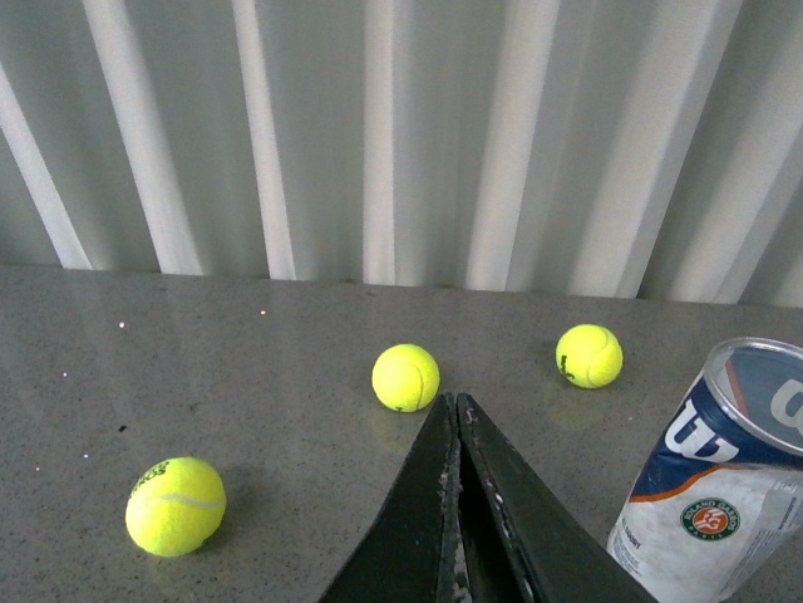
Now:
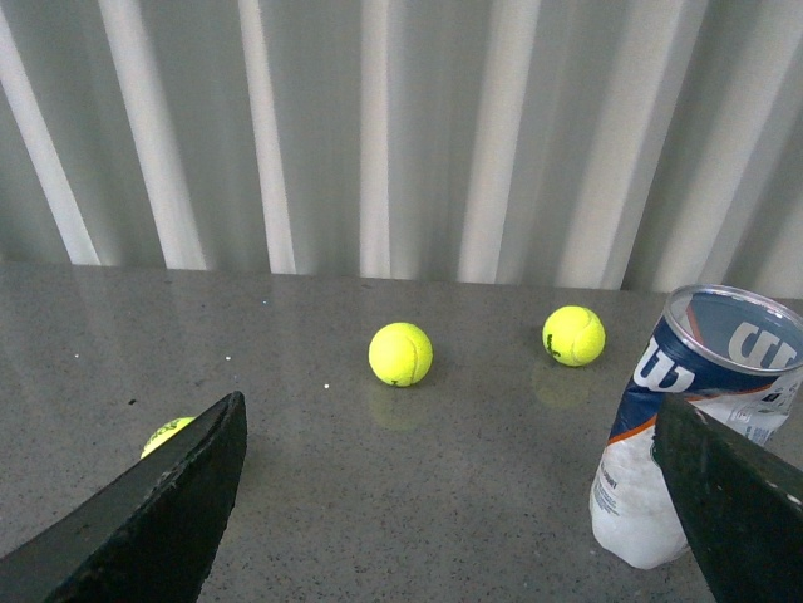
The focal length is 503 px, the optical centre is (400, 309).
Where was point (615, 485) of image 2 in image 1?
[638, 546]
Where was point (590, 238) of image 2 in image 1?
[606, 245]
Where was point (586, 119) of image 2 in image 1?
[606, 121]
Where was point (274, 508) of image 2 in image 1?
[270, 553]
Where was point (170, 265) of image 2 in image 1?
[164, 270]
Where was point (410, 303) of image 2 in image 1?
[416, 314]
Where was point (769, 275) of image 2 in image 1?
[796, 279]
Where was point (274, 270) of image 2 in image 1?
[273, 276]
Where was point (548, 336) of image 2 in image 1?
[563, 356]
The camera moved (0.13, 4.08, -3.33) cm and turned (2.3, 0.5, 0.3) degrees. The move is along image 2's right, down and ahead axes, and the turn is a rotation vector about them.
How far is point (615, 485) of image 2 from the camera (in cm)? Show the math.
In image 1: (638, 546)
Lens distortion: small
Corrected for the turn = (638, 546) rotated by (-2.3, -0.5, -0.3) degrees = (639, 569)
Parallax in y = 569 − 485 = 84 px
Pixels from centre = 569 − 309 = 260 px
Depth = (focal length × move down − pixels from centre × move ahead) ÷ parallax = (503 × 4.08 − 260 × (-3.33)) ÷ 84 = (2052.24 − (-865.8)) ÷ 84 = 2918.04 ÷ 84 = 34.7 cm
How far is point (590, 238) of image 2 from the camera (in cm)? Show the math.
In image 1: (606, 245)
Lens distortion: small
Corrected for the turn = (606, 245) rotated by (-2.3, -0.5, -0.3) degrees = (600, 265)
Parallax in y = 265 − 238 = 27 px
Pixels from centre = 265 − 309 = -44 px
Depth = (focal length × move down − pixels from centre × move ahead) ÷ parallax = (503 × 4.08 − (-44) × (-3.33)) ÷ 27 = (2052.24 − 146.52) ÷ 27 = 1905.72 ÷ 27 = 70.6 cm
